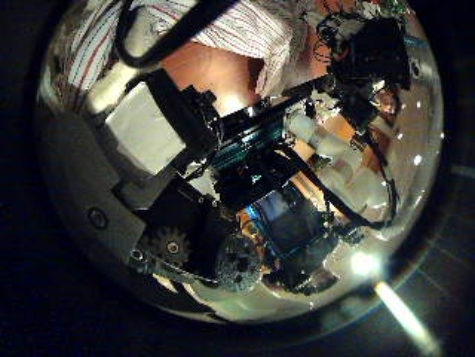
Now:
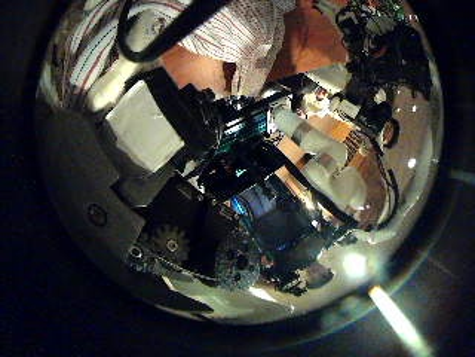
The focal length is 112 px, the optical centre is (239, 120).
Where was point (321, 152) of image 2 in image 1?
[336, 157]
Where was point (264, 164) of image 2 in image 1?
[279, 170]
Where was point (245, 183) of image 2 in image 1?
[261, 190]
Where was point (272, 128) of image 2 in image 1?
[287, 133]
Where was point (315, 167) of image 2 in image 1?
[332, 172]
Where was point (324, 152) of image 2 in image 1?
[339, 157]
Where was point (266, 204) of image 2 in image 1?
[278, 207]
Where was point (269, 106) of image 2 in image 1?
[285, 111]
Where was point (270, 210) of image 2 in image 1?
[282, 213]
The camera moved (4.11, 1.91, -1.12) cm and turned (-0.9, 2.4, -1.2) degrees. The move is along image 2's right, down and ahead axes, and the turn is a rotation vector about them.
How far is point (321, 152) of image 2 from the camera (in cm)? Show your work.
In image 1: (336, 157)
Lens distortion: too large to triangulate
Estimated depth: about 30.3 cm
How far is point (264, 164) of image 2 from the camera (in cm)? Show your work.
In image 1: (279, 170)
Lens distortion: small
Corrected for the turn = (279, 170) rotated by (0.9, -2.4, 1.2) degrees = (273, 168)
Parallax in x = 273 - 264 = 9 px, too small to triangulate
Estimated depth: about 45.9 cm
